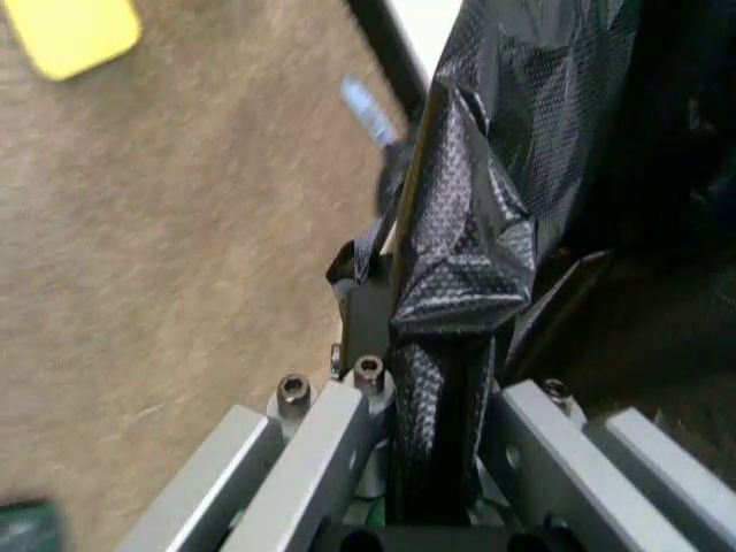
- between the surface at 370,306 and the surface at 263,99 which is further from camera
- The surface at 263,99
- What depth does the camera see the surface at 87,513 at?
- Roughly 28.0 centimetres
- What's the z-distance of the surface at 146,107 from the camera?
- Roughly 30.4 centimetres
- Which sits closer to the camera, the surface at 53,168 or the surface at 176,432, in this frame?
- The surface at 53,168
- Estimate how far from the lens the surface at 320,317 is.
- Roughly 42.8 centimetres
